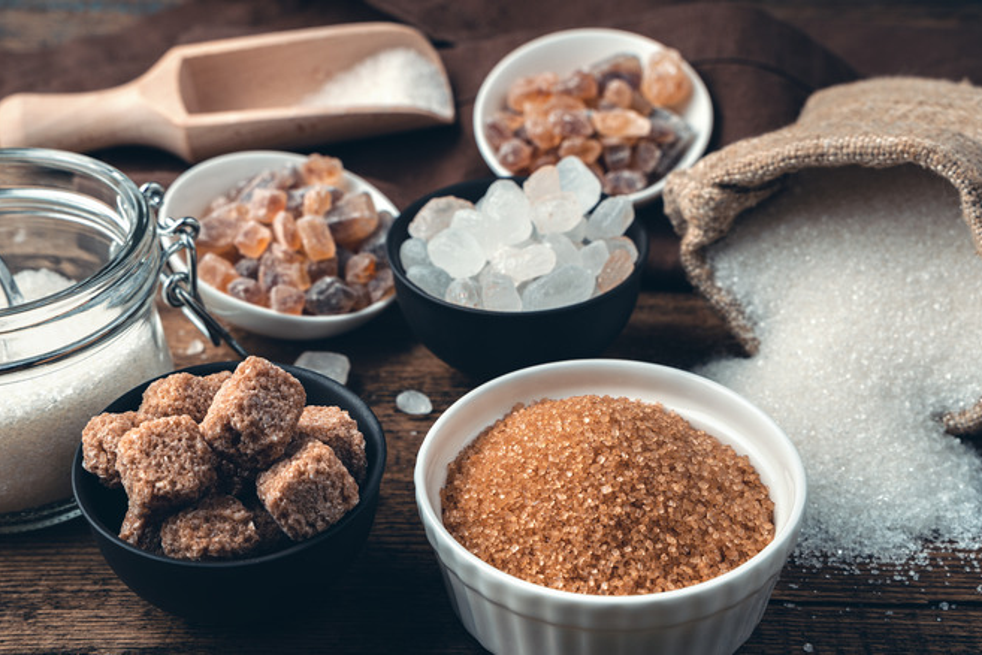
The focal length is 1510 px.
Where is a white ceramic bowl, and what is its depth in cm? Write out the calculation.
Location: (247, 311)
Edge pixels: (202, 162), (328, 335)
Span in the image = √((328 − 202)² + (335 − 162)²) = 214 px
Actual span ≈ 7.0 cm
Distance from the camera = focal length × actual span / span in the image = 1510 × 7.0 / 214 = 49.4 cm
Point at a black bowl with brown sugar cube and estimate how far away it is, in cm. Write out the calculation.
Location: (230, 489)
Edge pixels: (78, 501), (383, 471)
Span in the image = √((383 − 78)² + (501 − 471)²) = 306 px
Actual span ≈ 7.1 cm
Distance from the camera = focal length × actual span / span in the image = 1510 × 7.1 / 306 = 35.0 cm
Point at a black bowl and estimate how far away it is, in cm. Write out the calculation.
Location: (248, 574)
Edge pixels: (111, 566), (377, 494)
Span in the image = √((377 − 111)² + (566 − 494)²) = 276 px
Actual span ≈ 6.4 cm
Distance from the camera = focal length × actual span / span in the image = 1510 × 6.4 / 276 = 35.0 cm
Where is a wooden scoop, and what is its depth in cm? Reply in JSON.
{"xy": [227, 99], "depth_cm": 57.0}
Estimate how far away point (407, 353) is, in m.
0.470
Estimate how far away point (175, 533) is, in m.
0.347
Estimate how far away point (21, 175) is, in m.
0.429
